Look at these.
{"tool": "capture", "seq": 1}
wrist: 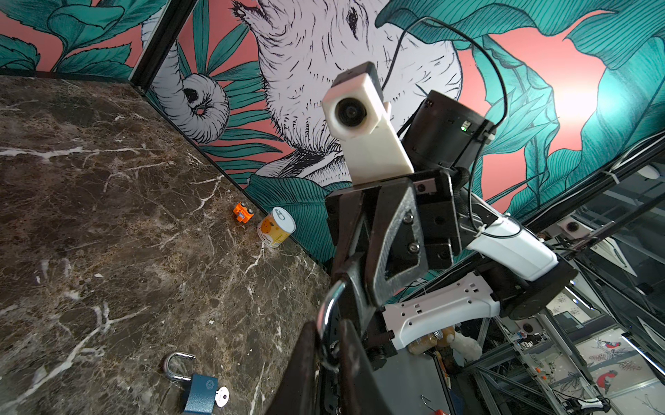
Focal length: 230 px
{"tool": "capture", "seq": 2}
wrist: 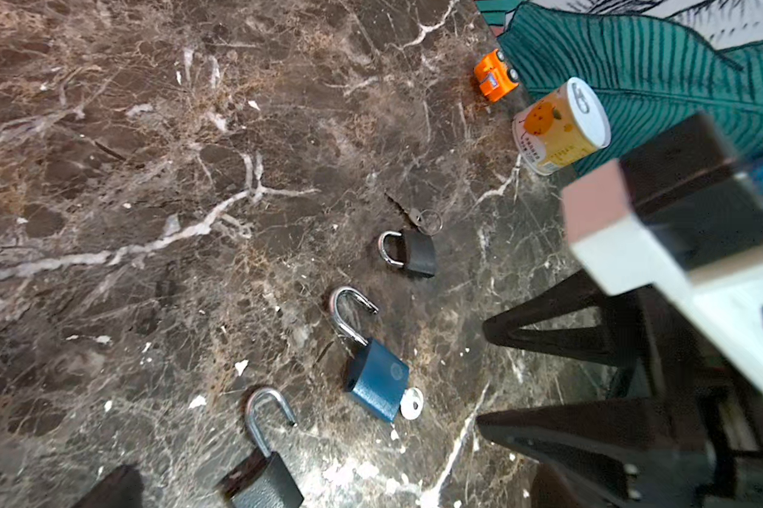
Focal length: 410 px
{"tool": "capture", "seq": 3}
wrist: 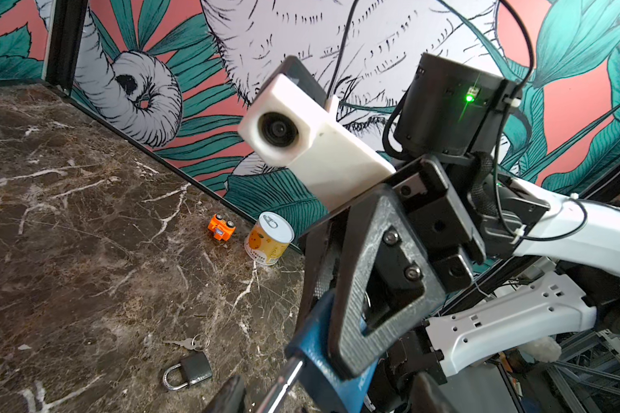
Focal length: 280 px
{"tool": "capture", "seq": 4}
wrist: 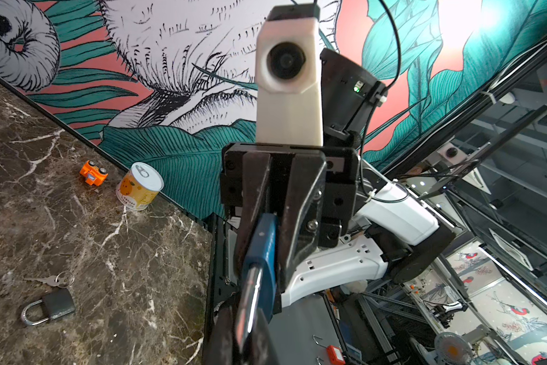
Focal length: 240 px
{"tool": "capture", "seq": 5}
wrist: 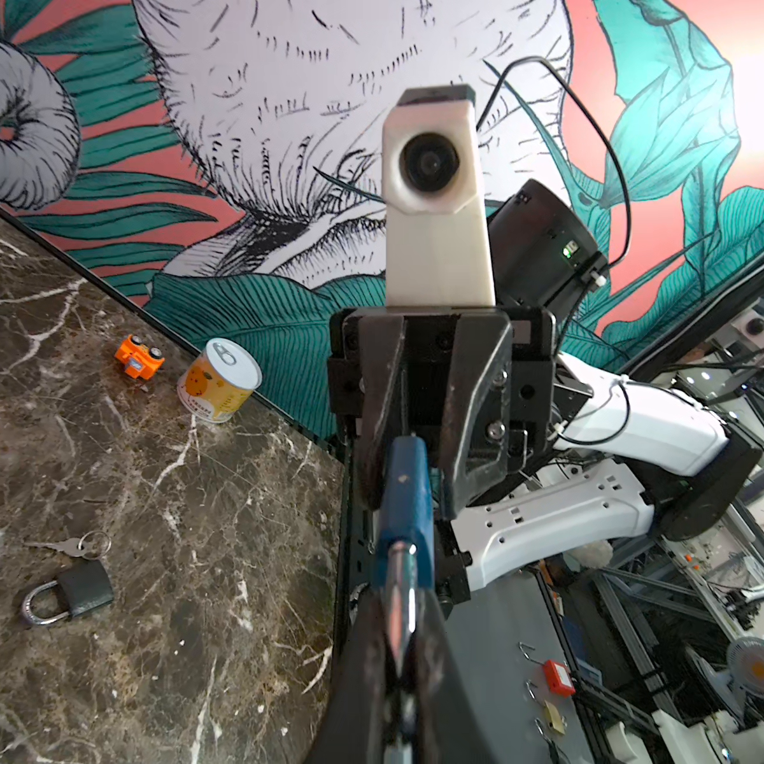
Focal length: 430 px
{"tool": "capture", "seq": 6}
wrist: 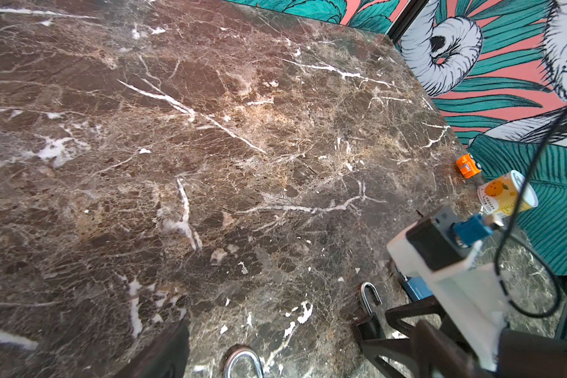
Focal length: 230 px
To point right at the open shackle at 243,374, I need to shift 43 millimetres to the left and 118 millimetres down.
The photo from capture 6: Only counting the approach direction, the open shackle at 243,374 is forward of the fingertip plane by 51 millimetres.
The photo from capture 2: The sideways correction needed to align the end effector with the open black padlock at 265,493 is 32 millimetres to the left.
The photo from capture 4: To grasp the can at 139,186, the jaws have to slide left.
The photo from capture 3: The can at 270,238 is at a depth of 504 millimetres.
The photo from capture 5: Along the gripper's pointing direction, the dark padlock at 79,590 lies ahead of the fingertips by 145 millimetres.
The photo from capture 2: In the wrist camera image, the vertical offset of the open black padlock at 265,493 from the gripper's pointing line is 105 millimetres down.
